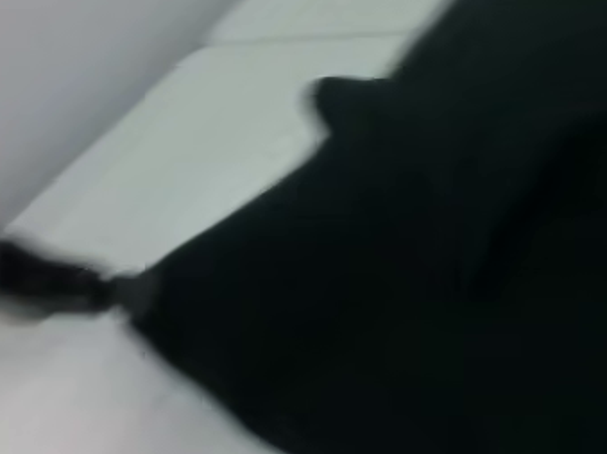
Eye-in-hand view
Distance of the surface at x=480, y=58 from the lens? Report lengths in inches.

22.2 in

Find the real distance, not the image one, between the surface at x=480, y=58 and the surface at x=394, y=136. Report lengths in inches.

2.5 in

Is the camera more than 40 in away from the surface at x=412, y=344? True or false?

false

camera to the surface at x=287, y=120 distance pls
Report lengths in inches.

25.8 in

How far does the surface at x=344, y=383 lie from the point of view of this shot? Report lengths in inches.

17.5 in

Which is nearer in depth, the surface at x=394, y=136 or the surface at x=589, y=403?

the surface at x=589, y=403

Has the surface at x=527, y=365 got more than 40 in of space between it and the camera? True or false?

false

